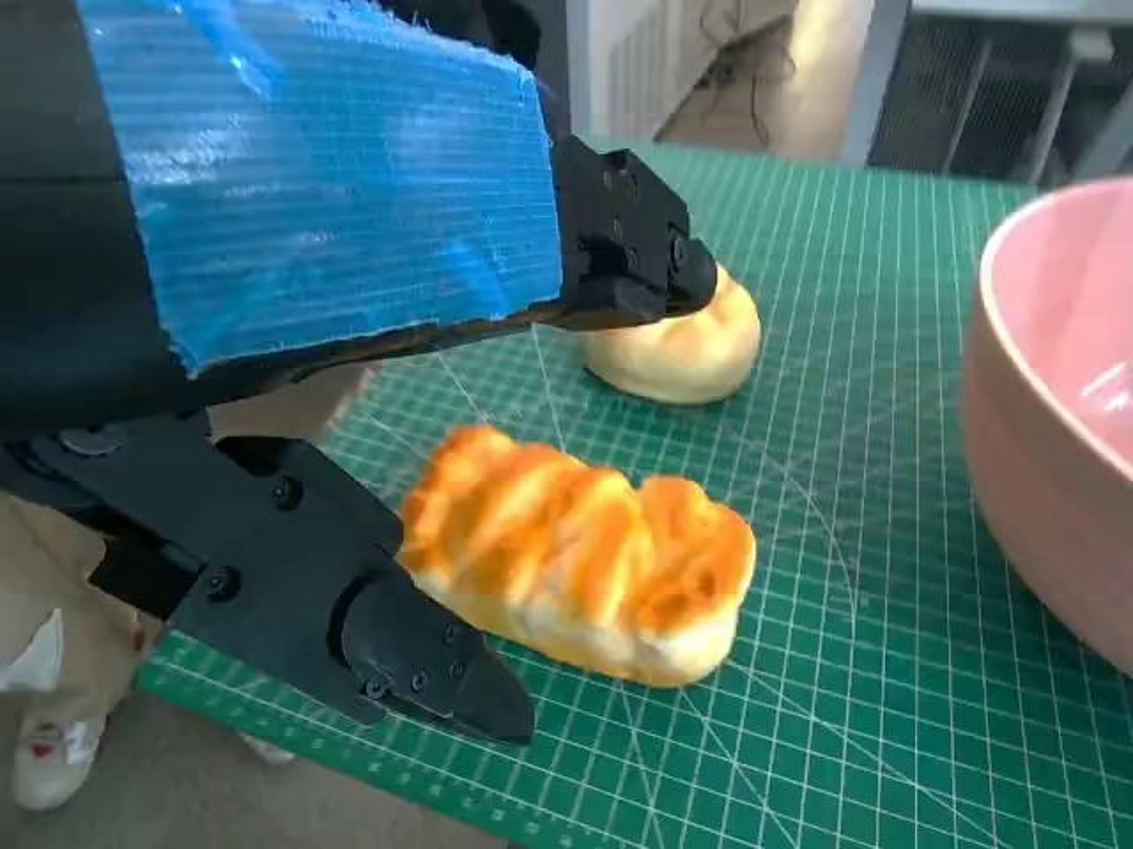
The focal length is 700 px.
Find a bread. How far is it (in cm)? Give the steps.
Position in the image: (620, 579)
Edge pixels: (402, 510), (740, 603)
Size in the image = √((740 - 402)² + (603 - 510)²) = 351 px
Real size ≈ 10.3 cm
Distance from the camera = focal length · real size / size in the image = 700 · 10.3 / 351 = 20.5 cm
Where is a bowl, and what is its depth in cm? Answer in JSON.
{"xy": [1048, 349], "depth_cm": 24.9}
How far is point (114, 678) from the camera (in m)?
0.797
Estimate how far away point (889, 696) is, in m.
0.203
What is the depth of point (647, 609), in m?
0.186
